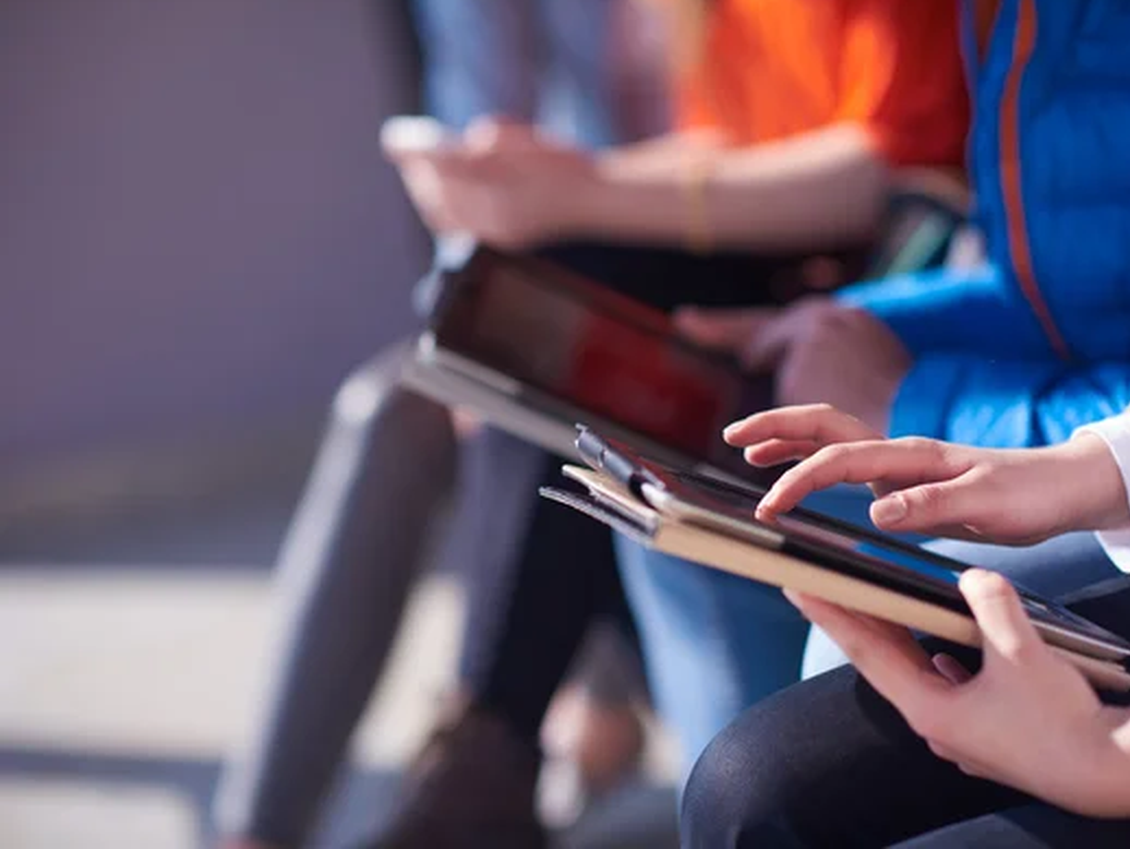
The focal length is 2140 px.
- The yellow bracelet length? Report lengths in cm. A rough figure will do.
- about 6 centimetres
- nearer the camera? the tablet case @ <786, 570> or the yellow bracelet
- the tablet case
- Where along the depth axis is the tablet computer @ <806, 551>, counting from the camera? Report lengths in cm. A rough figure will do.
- about 77 centimetres
